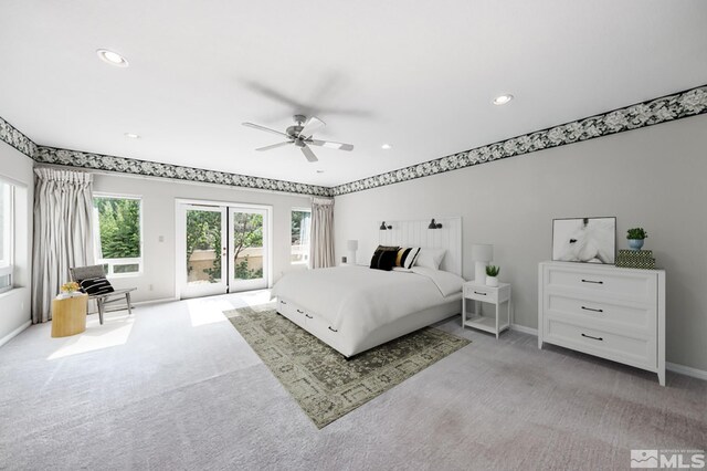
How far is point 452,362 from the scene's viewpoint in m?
2.64

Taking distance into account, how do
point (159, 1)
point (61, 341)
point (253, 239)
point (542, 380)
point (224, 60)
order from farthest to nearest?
1. point (253, 239)
2. point (61, 341)
3. point (542, 380)
4. point (224, 60)
5. point (159, 1)

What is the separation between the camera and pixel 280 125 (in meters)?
3.01

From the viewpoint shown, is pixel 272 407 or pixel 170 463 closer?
pixel 170 463

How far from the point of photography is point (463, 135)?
3.36 m

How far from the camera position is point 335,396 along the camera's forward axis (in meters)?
2.08

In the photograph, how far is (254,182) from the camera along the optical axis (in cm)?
567

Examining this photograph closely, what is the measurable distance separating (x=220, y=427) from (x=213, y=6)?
8.48ft

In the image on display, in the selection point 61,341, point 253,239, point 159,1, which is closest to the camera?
point 159,1

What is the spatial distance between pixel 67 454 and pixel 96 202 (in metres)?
4.24

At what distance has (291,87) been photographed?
88.9 inches

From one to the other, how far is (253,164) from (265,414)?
3.89 metres

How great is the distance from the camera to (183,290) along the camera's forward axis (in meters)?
5.04

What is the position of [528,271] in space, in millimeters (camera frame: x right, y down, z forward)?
(2264, 464, 3379)

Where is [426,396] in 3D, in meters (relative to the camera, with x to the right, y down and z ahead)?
(0.59, 1.29, 2.09)

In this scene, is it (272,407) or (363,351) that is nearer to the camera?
(272,407)

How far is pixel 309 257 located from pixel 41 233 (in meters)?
4.43

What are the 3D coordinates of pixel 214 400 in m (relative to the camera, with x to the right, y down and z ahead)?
(-1.08, 1.29, 2.03)

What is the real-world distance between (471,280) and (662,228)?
6.73ft

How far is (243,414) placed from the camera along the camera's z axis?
1.88m

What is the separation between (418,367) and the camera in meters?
2.52

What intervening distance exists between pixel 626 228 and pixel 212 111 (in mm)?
4422
